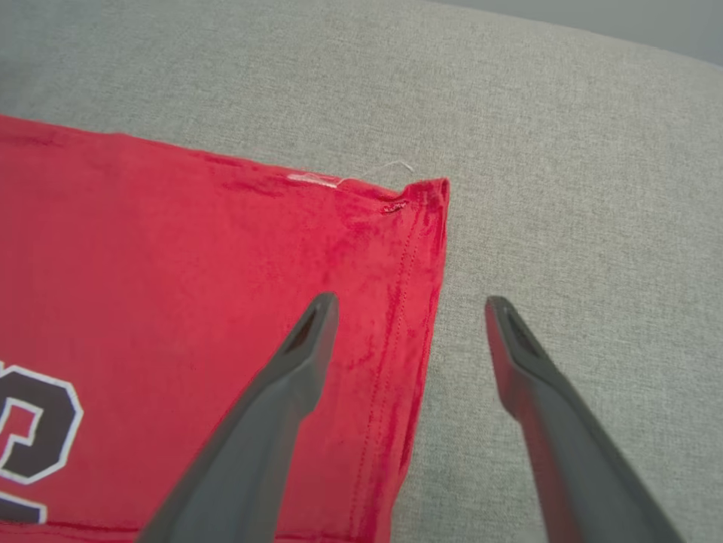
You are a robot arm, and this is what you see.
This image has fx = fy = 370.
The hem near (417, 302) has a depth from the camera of 7.1 inches.
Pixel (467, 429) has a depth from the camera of 6.4 inches.
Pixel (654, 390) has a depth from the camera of 6.6 inches.
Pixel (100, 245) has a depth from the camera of 7.7 inches.
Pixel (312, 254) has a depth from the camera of 7.5 inches.
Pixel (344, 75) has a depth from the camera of 9.6 inches.
